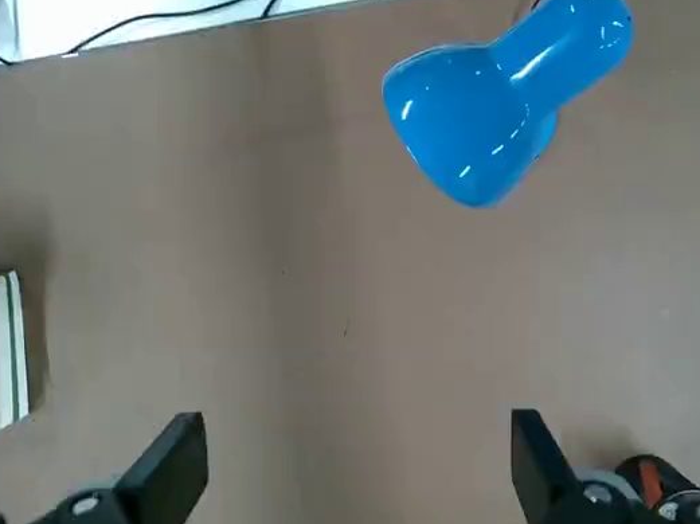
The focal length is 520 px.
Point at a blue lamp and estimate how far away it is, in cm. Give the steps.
Pixel: (504, 109)
Opposite edges: (408, 152), (632, 40)
Apparent size = √((632 − 408)² + (152 − 40)²) = 250 px
Real size ≈ 13.2 cm
Distance = focal length × real size ÷ apparent size = 520 × 13.2 ÷ 250 = 27.5 cm
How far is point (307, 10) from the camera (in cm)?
62.4
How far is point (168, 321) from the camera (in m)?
0.606
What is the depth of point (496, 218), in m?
0.604
